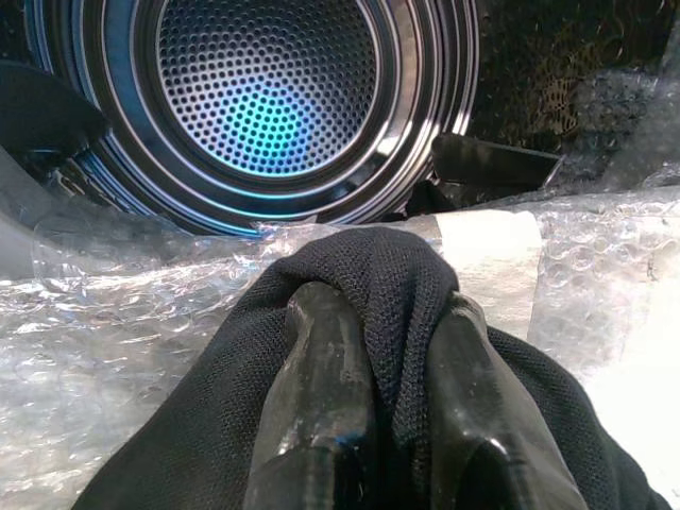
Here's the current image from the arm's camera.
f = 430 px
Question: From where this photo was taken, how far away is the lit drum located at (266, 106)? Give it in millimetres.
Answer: About 660 millimetres.

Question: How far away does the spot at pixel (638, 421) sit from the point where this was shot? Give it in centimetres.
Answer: About 15.4 centimetres.

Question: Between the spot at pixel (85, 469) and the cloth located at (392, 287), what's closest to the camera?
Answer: The cloth located at (392, 287) sits closer.

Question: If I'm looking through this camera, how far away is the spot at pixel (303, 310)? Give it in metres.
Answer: It's 0.079 metres away.

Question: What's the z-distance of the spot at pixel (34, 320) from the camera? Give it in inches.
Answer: It's 4.7 inches away.

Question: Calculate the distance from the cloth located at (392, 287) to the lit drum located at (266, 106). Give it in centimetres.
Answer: My estimate is 64.1 centimetres.

